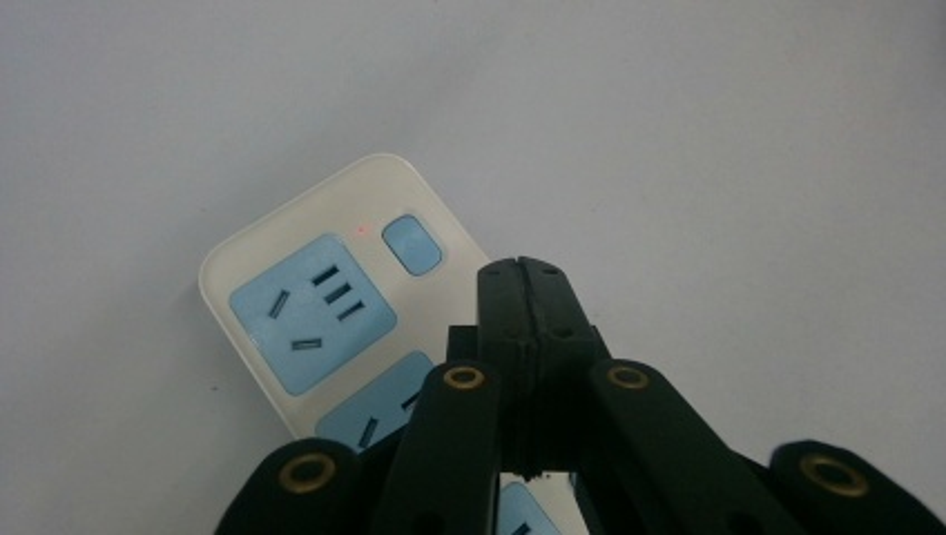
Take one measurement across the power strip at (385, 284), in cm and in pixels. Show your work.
True size ≈ 7.1 cm
Endpoints: (252, 373), (466, 231)
Apparent size = √((466 - 252)² + (373 - 231)²) = 257 px
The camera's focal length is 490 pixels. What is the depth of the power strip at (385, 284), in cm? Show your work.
Distance from the camera = focal length × true size / apparent size = 490 × 7.1 / 257 = 13.5 cm
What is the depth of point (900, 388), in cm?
17.4
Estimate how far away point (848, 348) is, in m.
0.177
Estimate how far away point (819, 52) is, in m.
0.218
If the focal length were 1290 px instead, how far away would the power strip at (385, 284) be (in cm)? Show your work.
Distance from the camera = focal length × true size / apparent size = 1290 × 7.1 / 257 = 35.6 cm
